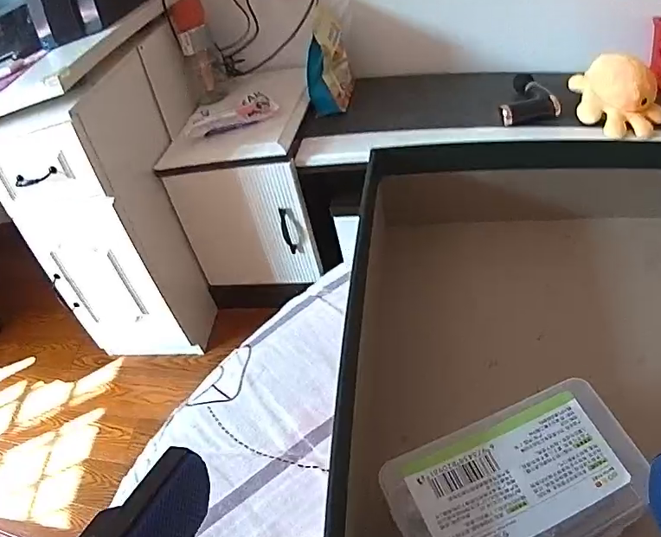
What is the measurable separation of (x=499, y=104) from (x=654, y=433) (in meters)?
0.971

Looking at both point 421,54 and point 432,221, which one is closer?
point 432,221

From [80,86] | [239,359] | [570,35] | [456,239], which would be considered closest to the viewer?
[239,359]

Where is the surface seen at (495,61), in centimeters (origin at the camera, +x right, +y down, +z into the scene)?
(37.5, -49.9, 115.9)

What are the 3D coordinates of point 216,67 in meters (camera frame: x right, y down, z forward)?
(-0.286, -0.478, 1.201)

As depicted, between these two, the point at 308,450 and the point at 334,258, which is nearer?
the point at 308,450

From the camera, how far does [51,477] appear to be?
1.070 metres

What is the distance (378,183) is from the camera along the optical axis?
0.929ft

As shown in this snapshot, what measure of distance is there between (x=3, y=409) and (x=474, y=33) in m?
1.558

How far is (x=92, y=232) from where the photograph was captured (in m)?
0.984

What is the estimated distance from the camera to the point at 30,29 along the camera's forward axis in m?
1.074

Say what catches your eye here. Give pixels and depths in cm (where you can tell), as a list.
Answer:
- bed [262, 404]: 24.8 cm
- yellow plush octopus [619, 92]: 86.6 cm
- box [349, 335]: 20.1 cm
- clear plastic case [515, 490]
- low cabinet [558, 136]
- desk [6, 99]: 78.8 cm

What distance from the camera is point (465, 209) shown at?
11.83 inches

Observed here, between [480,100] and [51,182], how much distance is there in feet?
2.879

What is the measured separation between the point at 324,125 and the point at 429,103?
0.230 m

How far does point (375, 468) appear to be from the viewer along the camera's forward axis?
204 millimetres

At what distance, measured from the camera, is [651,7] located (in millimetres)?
967

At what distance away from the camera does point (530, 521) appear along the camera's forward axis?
0.495ft
